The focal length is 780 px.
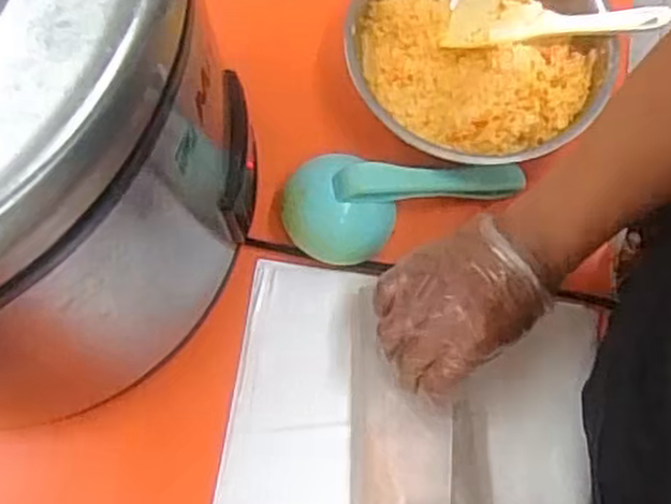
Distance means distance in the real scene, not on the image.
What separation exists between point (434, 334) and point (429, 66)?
0.282 m

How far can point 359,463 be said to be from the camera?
59.7 cm

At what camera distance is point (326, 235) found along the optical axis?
2.054 ft

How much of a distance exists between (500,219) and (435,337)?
3.94 inches

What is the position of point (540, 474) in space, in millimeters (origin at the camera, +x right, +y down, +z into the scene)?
(155, 168, 598)

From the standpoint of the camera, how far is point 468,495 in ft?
1.903

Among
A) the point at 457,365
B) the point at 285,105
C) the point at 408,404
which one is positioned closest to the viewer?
the point at 457,365

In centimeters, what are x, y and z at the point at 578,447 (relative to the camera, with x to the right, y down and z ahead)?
(18.7, 15.1, 61.0)

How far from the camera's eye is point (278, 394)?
62.7 centimetres

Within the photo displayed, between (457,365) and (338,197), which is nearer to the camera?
(457,365)

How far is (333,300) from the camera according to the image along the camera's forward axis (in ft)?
2.124

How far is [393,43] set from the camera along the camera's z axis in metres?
0.685

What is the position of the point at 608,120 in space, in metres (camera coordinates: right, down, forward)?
(0.164, -0.079, 0.471)

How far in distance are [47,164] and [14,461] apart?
0.400 meters

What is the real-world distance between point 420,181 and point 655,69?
22.3 cm

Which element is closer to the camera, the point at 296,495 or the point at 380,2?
the point at 296,495

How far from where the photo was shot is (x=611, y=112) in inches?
18.41

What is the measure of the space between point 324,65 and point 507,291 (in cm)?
32.4

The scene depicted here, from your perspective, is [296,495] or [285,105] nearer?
[296,495]

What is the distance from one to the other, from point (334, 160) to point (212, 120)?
10.5cm

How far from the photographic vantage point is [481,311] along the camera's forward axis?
0.533 meters

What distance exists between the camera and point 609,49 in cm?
64.6

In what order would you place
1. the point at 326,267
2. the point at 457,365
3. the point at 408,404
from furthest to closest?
1. the point at 326,267
2. the point at 408,404
3. the point at 457,365
